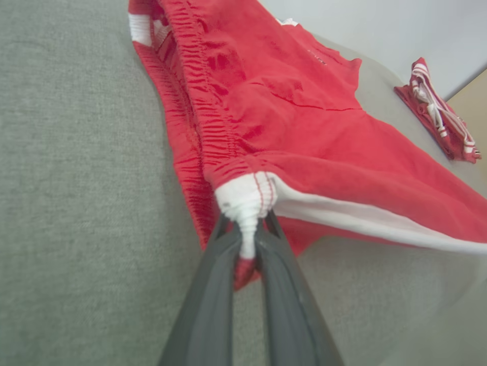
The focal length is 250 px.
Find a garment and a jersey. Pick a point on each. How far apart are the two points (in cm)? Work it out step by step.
Garment: at (297, 127), depth ≈ 21.3 cm
Jersey: at (440, 117), depth ≈ 38.8 cm
Gap across the image ≈ 28.5 cm
Depth gap = 38.8 − 21.3 = 17.5 cm
Straight-line distance = √(gap across the image² + depth gap²) = √(28.5² + 17.5²) = 33.4 cm
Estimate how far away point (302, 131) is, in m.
0.213
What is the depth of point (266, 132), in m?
0.175
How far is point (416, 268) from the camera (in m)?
0.218
